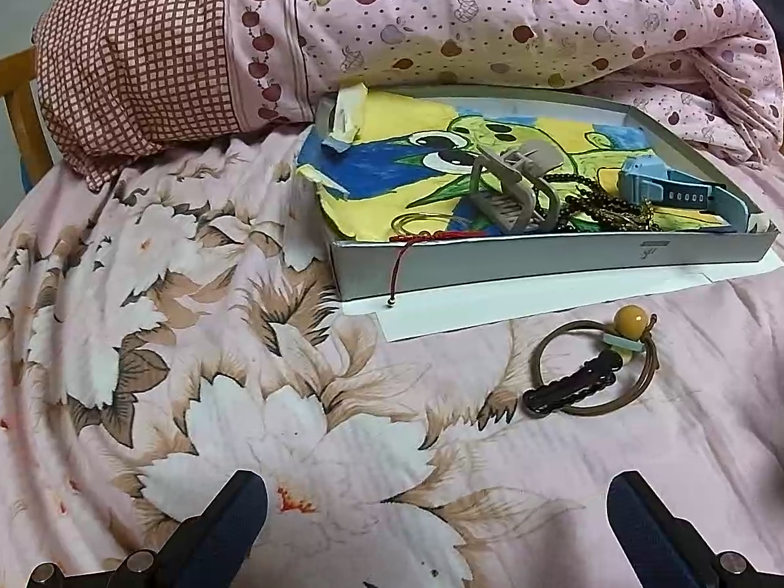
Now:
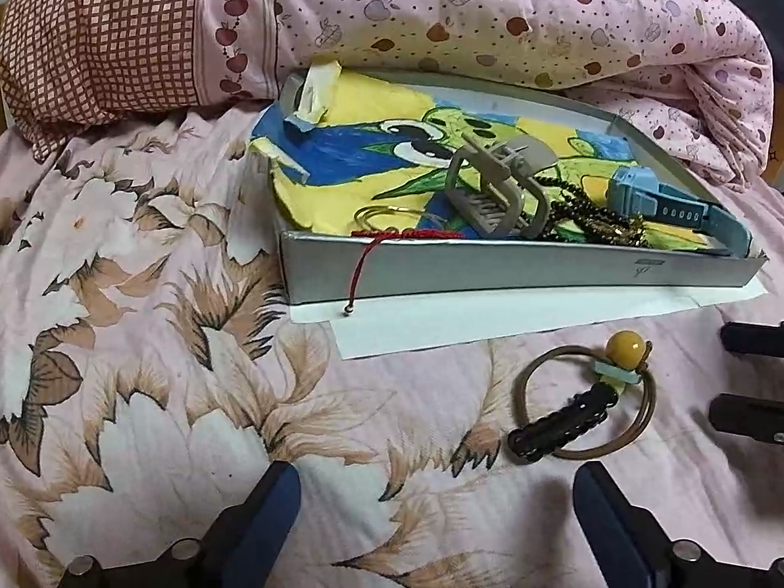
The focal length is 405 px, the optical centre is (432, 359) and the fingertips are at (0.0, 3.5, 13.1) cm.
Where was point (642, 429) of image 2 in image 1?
[644, 389]
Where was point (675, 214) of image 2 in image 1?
[681, 197]
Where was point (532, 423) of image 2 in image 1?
[545, 385]
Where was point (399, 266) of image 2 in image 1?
[431, 263]
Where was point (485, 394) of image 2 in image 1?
[507, 364]
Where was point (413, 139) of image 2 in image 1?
[439, 149]
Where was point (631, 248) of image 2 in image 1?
[634, 232]
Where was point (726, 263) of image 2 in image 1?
[732, 239]
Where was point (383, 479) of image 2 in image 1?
[422, 433]
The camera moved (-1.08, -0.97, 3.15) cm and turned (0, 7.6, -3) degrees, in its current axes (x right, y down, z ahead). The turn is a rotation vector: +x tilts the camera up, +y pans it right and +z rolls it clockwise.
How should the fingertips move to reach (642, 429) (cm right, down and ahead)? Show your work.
Match in image 1: (644, 389)
Lens distortion: large, but it mostly cancels out here
Corrected for the turn = (644, 389) rotated by (0, -7.6, 3) degrees = (578, 396)
Parallax in x = 578 - 642 = -64 px
Pixels from centre = 578 - 432 = 146 px
Depth = (focal length * move right - pixels from centre * move ahead) / parallax = (405 * (-1.08) - 146 * 3.15) / (-64) = (-437.4 - 459.9) / (-64) = -897.3 / (-64) = 14.0 cm
Right of the camera: about 8.1 cm
Down from the camera: about 2.7 cm
From the fingertips = (right, down, depth) - fingertips = (8.1, 2.7, 14.0) - (0.0, 3.5, 13.1) = (8.1, -0.8, 0.9) cm
Between the fingers? no
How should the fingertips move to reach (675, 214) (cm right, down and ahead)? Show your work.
Match in image 1: (681, 197)
Lens distortion: too large to triangulate
Depth: about 21.7 cm
Right of the camera: about 15.9 cm
Down from the camera: about -9.5 cm
From the fingertips = (right, down, depth) - fingertips = (15.9, -9.5, 21.7) - (0.0, 3.5, 13.1) = (15.9, -13.0, 8.6) cm
Between the fingers? no
